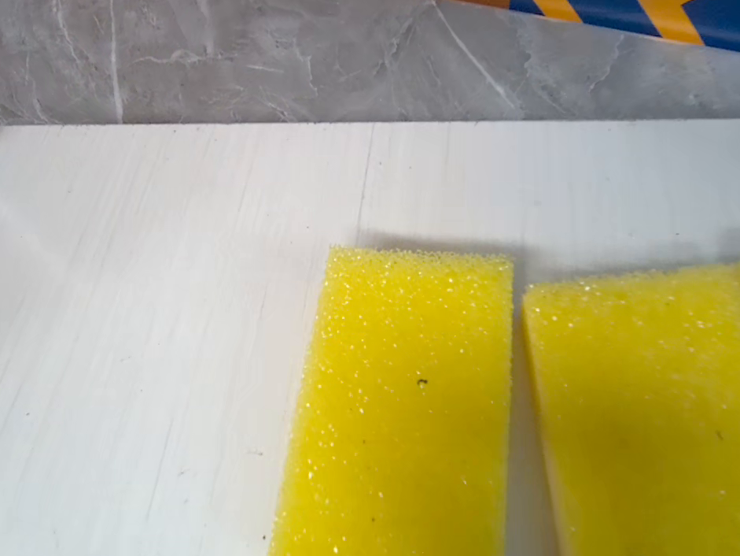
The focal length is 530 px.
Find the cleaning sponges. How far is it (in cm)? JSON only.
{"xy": [395, 453], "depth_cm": 16.1}
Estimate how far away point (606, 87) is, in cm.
32.9
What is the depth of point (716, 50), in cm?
33.7
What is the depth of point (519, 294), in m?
0.20
